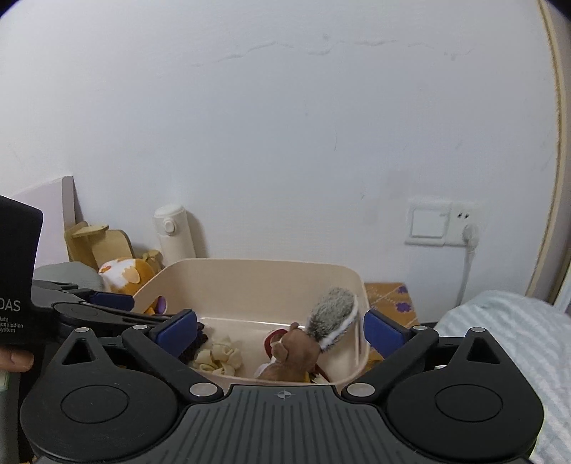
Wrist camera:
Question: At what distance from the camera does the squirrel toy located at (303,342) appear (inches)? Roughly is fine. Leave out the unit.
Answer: 11

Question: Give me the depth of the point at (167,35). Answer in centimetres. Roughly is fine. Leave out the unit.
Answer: 35

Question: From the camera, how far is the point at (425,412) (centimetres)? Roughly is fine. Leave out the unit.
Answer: 5

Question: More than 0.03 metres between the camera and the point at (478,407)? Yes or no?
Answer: yes

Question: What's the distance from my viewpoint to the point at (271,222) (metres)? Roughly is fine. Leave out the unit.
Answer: 0.50

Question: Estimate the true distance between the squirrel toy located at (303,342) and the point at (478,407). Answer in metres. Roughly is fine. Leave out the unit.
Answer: 0.25

